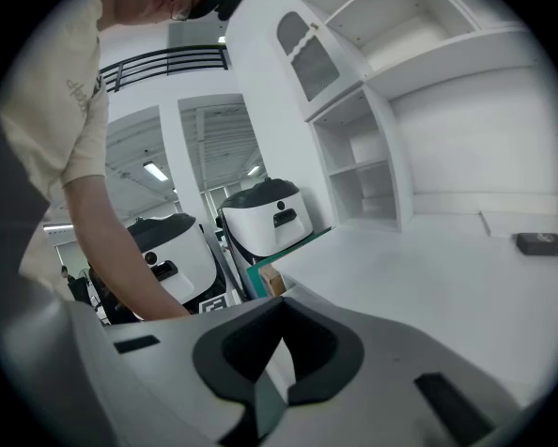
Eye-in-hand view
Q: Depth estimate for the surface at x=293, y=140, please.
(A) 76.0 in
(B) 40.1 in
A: B
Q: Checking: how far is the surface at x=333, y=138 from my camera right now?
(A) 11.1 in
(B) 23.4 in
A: B
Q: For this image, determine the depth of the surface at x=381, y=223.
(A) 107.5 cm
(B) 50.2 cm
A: B
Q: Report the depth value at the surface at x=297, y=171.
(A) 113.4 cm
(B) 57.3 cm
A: A
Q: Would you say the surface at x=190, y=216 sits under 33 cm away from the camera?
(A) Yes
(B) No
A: B
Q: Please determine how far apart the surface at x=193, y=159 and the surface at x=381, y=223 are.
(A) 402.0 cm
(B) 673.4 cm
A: A
